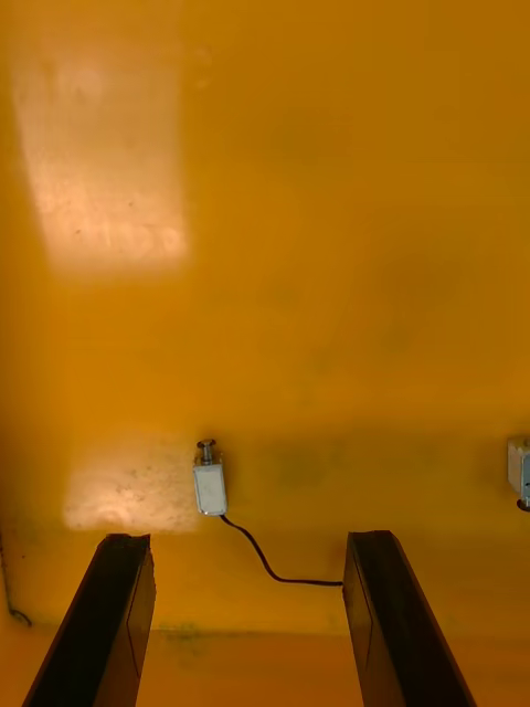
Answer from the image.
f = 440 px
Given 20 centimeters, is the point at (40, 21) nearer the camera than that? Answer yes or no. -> Yes
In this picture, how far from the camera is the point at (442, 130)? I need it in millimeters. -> 136
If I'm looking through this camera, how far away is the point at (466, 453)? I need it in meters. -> 0.166
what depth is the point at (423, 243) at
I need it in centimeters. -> 14.6
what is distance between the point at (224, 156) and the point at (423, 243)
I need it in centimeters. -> 7.2
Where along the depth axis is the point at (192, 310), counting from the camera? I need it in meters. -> 0.153
